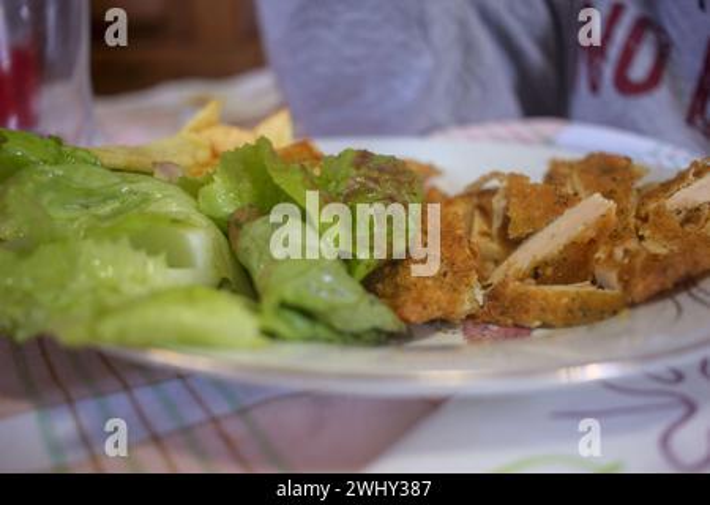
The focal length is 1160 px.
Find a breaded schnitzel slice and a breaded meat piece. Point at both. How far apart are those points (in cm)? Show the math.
Breaded schnitzel slice: at (548, 305), depth ~ 38.4 cm
Breaded meat piece: at (440, 286), depth ~ 38.7 cm
Gap across the image ~ 3.6 cm
Depth gap = 38.7 - 38.4 = 0.3 cm
Distance = sqrt(gap across the image**2 + depth gap**2) = sqrt(3.6**2 + 0.3**2) = 3.6 cm
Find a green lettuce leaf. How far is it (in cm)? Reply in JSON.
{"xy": [180, 321], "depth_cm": 33.2}
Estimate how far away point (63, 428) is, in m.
0.360
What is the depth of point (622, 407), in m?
0.366
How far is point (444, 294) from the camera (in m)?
0.384
